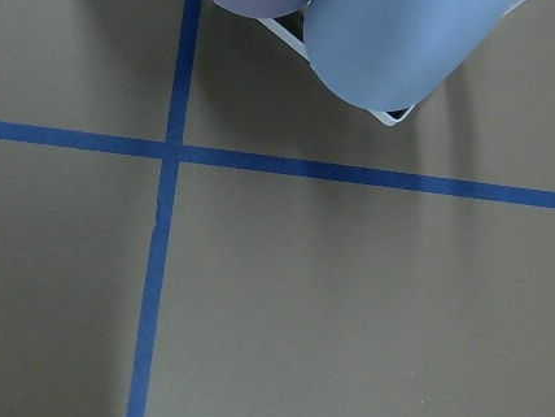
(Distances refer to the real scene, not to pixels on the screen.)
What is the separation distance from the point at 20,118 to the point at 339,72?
0.189m

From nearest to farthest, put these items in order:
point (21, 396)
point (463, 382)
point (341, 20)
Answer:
point (341, 20) < point (21, 396) < point (463, 382)

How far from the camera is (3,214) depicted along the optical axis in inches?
13.39

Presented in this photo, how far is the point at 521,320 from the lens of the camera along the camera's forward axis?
37.5 centimetres

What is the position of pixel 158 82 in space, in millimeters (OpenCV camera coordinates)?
(-71, -75, 353)

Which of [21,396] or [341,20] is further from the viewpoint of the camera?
[21,396]

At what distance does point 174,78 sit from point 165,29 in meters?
0.031

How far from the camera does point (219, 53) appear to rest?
358mm

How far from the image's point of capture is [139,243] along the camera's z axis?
1.145 feet

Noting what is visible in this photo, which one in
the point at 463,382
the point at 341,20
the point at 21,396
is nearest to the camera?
the point at 341,20

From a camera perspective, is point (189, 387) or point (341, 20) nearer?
point (341, 20)

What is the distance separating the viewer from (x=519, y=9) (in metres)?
0.382

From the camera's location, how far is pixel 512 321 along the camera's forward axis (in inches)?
14.73

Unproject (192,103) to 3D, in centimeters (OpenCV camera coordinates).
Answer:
(-5.1, -6.3, 35.5)

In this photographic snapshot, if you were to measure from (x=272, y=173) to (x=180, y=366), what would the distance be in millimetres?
124

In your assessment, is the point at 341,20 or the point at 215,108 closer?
the point at 341,20

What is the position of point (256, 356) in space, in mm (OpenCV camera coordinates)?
(-13, 86, 355)

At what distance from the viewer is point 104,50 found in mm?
349

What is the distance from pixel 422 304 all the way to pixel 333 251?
62 mm

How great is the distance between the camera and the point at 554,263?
37.8 cm

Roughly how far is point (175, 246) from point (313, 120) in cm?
11.2

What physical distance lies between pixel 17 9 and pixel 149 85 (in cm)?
9.0

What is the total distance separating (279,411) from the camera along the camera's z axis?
35.6cm
